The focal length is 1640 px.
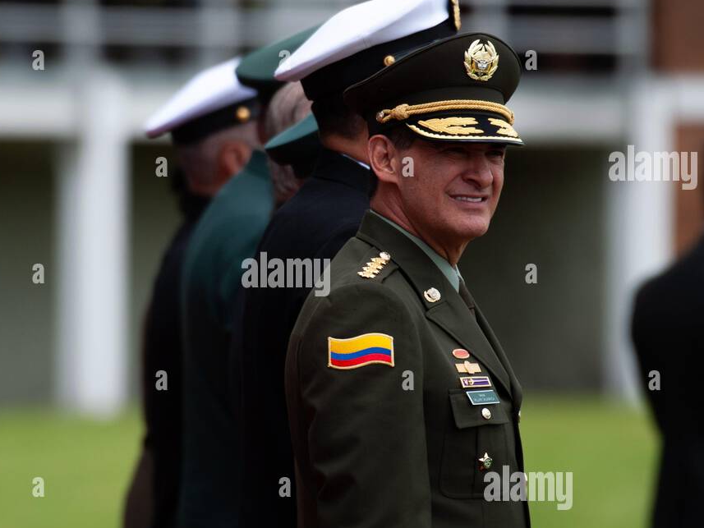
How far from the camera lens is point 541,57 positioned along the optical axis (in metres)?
20.6

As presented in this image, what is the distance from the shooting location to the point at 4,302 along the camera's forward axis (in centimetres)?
2187

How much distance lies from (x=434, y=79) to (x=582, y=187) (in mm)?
18844

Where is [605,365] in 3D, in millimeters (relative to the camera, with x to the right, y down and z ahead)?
(3290, 1327, 21448)

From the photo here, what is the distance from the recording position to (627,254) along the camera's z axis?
20542 mm

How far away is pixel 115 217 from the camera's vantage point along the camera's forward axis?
63.9 feet

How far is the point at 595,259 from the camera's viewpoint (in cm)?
2174

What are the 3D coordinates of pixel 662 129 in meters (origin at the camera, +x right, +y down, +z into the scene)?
(3.84, -1.66, 20.50)

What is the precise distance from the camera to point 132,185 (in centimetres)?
2189

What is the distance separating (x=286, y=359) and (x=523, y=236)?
1899cm

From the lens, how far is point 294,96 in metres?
3.66

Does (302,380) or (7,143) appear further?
(7,143)

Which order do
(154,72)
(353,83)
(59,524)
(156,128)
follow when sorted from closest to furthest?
(353,83)
(156,128)
(59,524)
(154,72)

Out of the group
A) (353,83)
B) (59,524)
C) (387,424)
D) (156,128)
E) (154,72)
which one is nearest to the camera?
(387,424)

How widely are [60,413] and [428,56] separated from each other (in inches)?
664

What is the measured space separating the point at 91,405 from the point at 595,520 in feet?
29.6

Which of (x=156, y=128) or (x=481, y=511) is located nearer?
(x=481, y=511)

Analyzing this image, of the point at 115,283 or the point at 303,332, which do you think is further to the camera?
the point at 115,283

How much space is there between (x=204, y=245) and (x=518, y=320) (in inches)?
731

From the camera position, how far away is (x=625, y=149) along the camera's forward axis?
68.7 feet

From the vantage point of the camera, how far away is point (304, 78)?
10.4 ft

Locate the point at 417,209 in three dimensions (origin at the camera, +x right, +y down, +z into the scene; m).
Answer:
(0.11, -0.09, 2.79)

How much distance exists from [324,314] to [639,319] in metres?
2.37
